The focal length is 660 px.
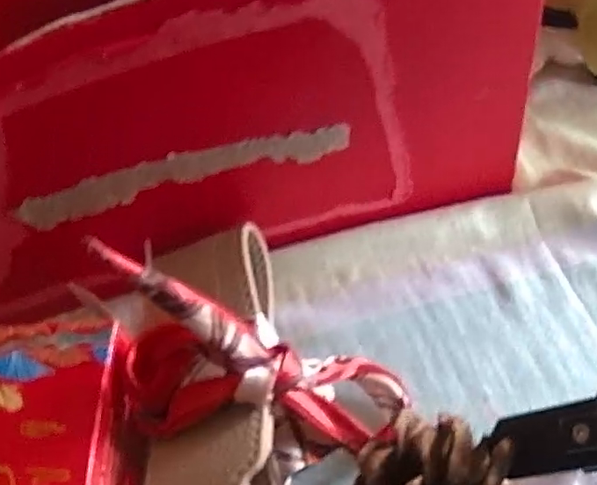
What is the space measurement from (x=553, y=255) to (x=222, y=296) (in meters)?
0.131

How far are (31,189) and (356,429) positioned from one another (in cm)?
13.7

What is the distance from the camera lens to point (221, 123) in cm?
21.2

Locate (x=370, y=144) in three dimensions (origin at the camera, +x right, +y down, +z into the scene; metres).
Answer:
(0.025, -0.035, 0.233)

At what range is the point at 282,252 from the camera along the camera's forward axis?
0.268m

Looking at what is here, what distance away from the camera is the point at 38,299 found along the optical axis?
0.853 ft

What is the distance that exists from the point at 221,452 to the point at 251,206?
0.096 metres

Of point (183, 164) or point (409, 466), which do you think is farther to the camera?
point (183, 164)

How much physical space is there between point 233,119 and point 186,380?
0.084 m

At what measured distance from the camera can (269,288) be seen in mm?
244

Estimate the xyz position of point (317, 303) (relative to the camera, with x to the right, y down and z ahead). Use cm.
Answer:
(0.8, 2.4, 25.4)

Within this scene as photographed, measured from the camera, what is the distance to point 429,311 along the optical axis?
0.798 ft

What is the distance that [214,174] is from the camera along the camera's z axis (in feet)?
0.753

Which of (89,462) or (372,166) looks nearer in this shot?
(89,462)

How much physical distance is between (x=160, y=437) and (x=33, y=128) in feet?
0.347

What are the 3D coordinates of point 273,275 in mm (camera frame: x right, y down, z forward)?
(-10, 13, 264)

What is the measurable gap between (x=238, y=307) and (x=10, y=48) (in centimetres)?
11.4

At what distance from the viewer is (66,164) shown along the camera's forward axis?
20.9 centimetres

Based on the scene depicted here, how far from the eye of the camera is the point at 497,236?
0.256 meters

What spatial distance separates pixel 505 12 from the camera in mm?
194
